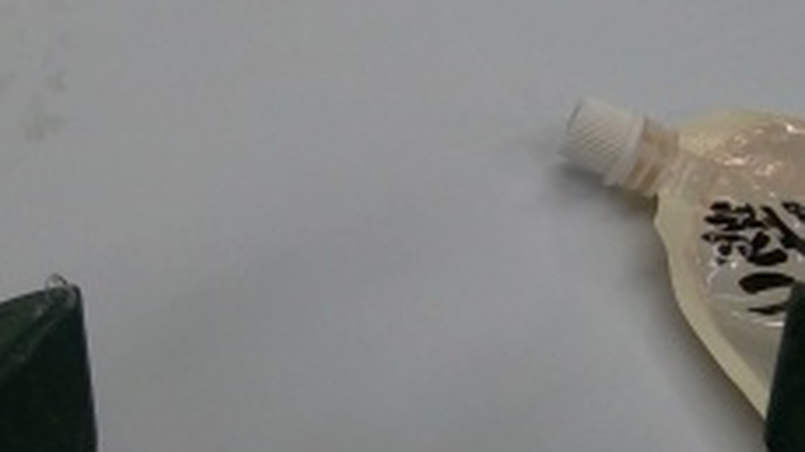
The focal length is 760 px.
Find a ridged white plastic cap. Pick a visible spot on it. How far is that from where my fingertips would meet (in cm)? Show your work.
Where the fingertips would meet: at (411, 323), depth ≈ 11.4 cm
Ridged white plastic cap: at (600, 145), depth ≈ 19.5 cm
Ahead = object depth − fingertip depth = 19.5 − 11.4 = 8.1 cm
Right of the fingertips ≈ 5.5 cm
Down from the fingertips ≈ -4.0 cm
Total distance = √(ahead² + right² + down²) = √(8.1² + 5.5² + (-4.0)²) = 10.6 cm
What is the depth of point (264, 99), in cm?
23.8
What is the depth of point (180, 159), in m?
0.223
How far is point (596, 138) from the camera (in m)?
0.196
